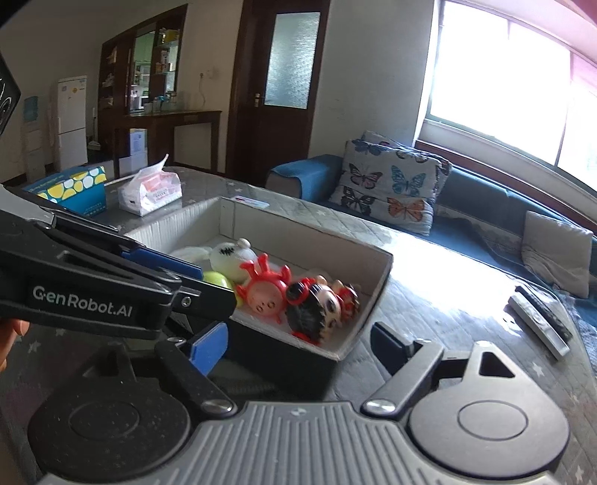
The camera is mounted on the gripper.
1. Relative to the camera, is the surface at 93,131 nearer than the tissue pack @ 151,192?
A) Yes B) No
B) No
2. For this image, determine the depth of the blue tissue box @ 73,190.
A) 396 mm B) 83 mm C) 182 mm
A) 396 mm
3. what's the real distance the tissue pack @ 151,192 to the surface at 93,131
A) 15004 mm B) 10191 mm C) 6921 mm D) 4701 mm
D) 4701 mm
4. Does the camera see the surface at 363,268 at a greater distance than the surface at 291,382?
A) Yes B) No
A) Yes
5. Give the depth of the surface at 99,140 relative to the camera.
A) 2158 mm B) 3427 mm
B) 3427 mm
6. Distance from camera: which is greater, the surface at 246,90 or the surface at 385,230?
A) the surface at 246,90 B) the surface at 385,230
A) the surface at 246,90
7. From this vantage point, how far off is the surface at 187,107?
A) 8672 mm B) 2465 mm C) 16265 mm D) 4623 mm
B) 2465 mm
